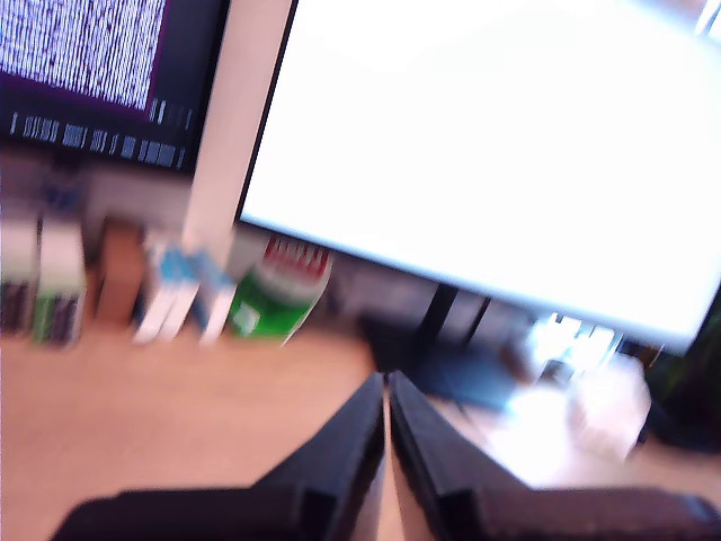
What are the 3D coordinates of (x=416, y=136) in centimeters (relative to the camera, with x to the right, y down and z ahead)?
(4.1, -13.7, 48.5)

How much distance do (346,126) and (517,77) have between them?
6.66 inches

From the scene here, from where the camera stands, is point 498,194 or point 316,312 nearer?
point 498,194

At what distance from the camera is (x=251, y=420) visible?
408mm

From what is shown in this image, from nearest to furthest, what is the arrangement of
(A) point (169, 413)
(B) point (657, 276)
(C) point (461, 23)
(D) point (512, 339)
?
(A) point (169, 413) → (C) point (461, 23) → (B) point (657, 276) → (D) point (512, 339)

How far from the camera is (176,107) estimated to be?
481 mm

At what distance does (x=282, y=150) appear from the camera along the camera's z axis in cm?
46.9

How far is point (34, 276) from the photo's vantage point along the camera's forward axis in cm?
40.4

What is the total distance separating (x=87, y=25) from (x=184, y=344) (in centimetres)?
27.8

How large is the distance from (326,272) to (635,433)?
407 millimetres

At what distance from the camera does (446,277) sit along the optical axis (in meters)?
0.54

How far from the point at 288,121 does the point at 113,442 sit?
29.6cm

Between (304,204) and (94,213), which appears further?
(94,213)

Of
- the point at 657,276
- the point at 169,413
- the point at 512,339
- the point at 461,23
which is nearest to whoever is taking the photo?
the point at 169,413

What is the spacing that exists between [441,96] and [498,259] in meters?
0.18

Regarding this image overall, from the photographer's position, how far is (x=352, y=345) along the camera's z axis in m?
0.59

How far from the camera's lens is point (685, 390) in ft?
2.39

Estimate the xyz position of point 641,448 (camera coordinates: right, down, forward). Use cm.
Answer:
(31.4, 19.6, 60.0)

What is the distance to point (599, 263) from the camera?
0.56 metres

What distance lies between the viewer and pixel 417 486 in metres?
0.09

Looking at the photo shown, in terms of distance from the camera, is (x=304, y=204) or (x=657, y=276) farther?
(x=657, y=276)

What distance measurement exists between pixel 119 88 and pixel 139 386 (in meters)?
0.26

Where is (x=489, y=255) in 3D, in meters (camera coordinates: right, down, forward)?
(0.122, -0.027, 0.535)
